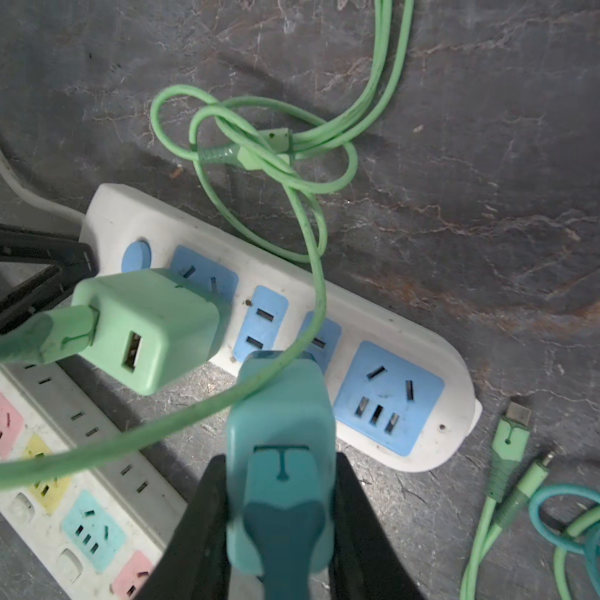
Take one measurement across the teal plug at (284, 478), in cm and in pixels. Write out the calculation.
Actual size ≈ 2.5 cm
Edge pixels: (227, 478), (335, 478)
Apparent size = 335 - 227 = 108 px
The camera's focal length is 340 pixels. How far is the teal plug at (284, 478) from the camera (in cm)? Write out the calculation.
Depth = focal length × actual size / apparent size = 340 × 2.5 / 108 = 7.9 cm
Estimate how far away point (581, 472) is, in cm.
14.0
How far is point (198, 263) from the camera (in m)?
0.148
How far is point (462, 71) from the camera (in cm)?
13.8
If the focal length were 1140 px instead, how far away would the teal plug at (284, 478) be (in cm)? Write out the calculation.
Depth = focal length × actual size / apparent size = 1140 × 2.5 / 108 = 26.4 cm
